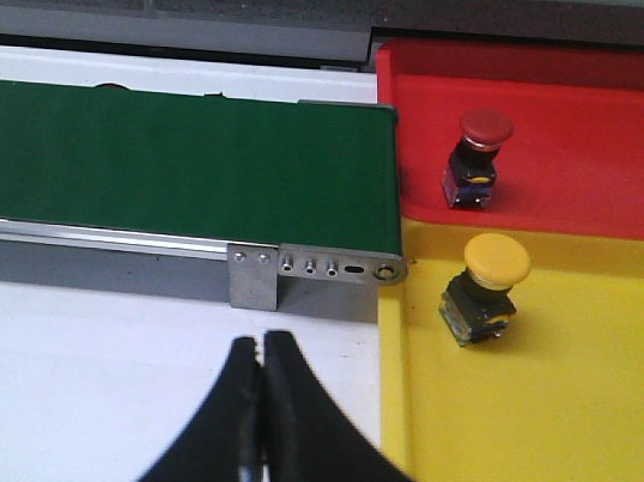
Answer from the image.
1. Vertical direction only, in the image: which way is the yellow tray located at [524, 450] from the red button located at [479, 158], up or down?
down
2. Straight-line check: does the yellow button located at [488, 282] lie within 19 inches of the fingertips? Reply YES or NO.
YES
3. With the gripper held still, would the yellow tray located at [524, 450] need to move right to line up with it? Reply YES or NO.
NO
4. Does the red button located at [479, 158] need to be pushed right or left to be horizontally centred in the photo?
left
